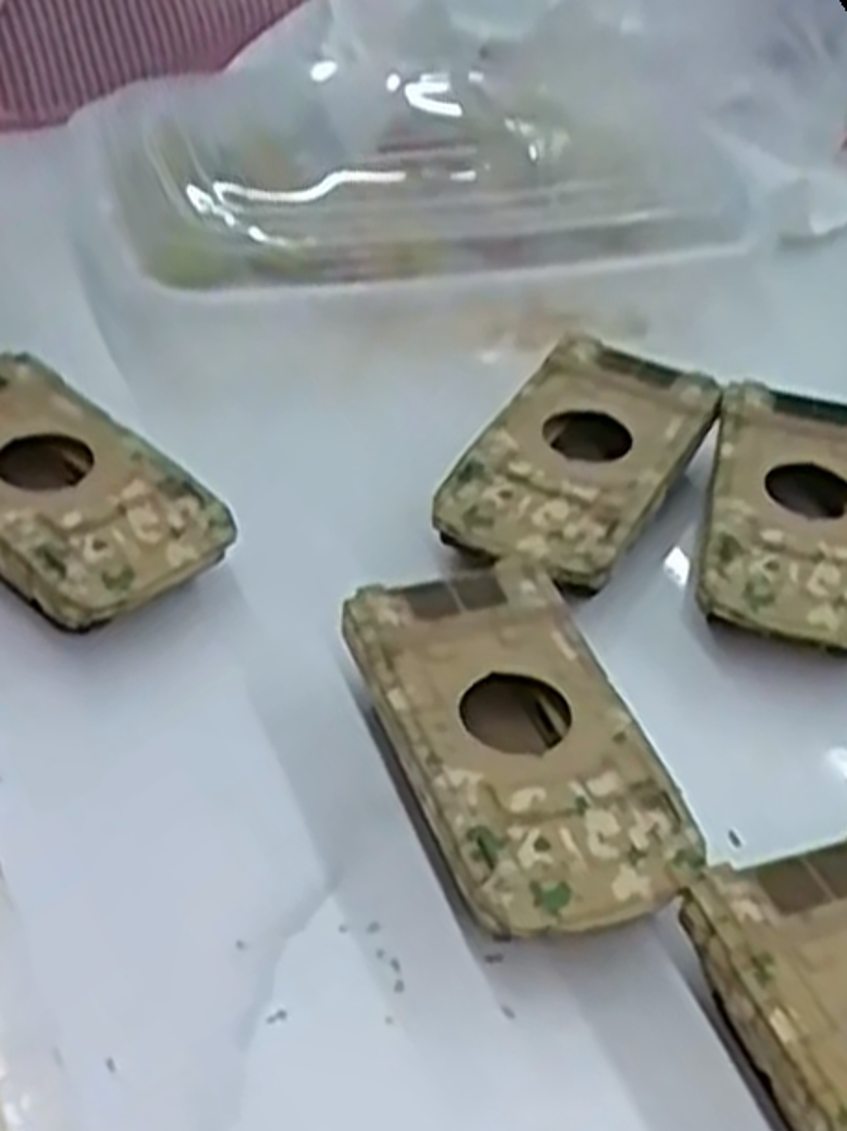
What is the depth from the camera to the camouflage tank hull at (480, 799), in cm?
32.7
